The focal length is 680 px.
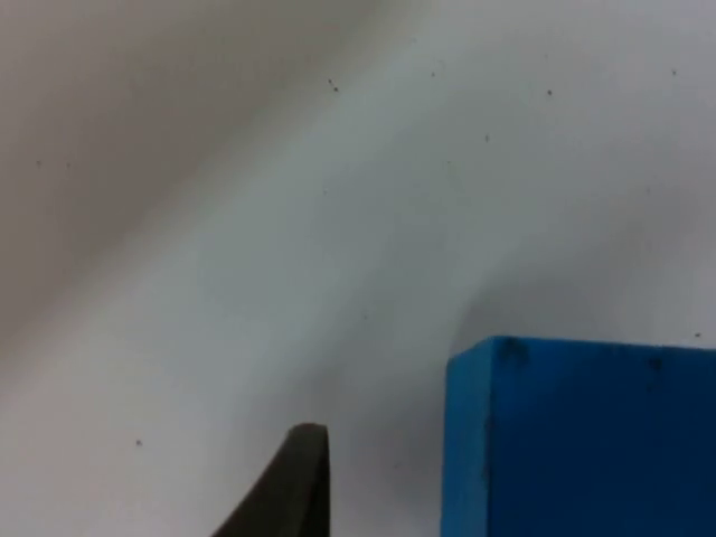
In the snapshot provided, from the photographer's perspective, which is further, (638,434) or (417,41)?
(417,41)

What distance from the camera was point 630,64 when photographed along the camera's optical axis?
0.191 metres

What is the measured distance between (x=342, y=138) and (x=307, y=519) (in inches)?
4.68

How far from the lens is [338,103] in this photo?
0.183 metres

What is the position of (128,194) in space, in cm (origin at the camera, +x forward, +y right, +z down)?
(17.4, -5.8, -2.4)

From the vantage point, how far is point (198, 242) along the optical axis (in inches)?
6.79

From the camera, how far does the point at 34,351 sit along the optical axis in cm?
16.4

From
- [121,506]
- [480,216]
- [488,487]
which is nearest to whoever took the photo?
[488,487]

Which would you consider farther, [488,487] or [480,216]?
[480,216]

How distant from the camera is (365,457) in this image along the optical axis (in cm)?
16.3

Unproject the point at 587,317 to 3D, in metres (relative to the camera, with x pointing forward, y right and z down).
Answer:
(0.174, 0.059, 0.007)

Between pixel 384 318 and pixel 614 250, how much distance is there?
0.063 m

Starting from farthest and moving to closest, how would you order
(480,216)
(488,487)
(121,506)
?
(480,216), (121,506), (488,487)

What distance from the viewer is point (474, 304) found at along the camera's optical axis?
0.568 feet

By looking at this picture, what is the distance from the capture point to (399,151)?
0.181 metres

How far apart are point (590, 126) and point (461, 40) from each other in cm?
4.2

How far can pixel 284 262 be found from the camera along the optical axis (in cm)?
17.3

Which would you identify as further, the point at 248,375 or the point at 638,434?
the point at 248,375

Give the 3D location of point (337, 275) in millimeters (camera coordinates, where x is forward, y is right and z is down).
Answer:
(173, -5, -3)

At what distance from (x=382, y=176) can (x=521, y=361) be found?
7.6cm

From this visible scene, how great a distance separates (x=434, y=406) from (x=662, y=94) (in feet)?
0.352

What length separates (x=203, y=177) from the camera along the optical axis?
17.6 cm

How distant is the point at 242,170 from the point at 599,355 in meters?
0.101
